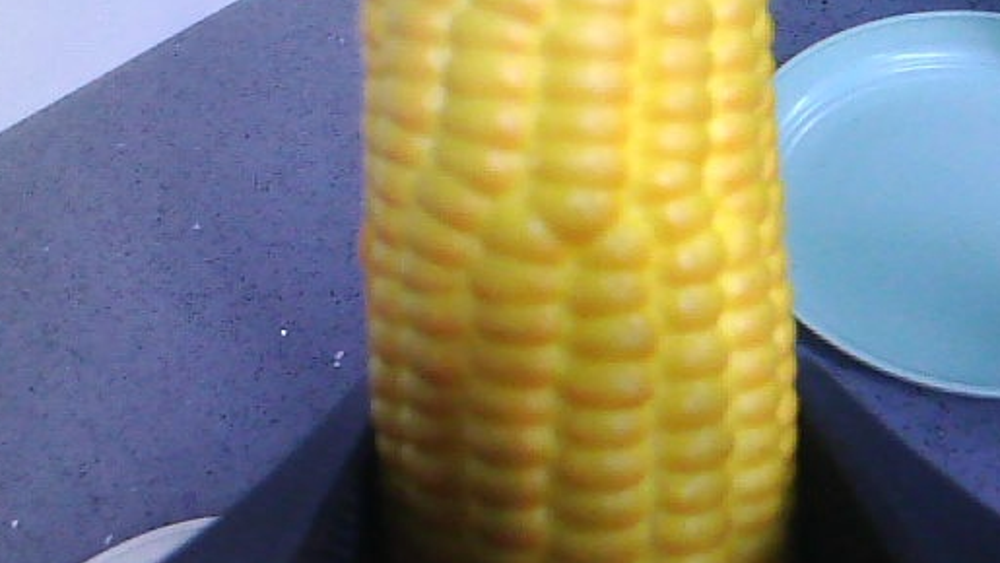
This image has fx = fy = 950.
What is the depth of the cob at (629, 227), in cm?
9.6
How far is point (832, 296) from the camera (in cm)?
38.2
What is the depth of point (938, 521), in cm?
8.0
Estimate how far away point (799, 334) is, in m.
0.380
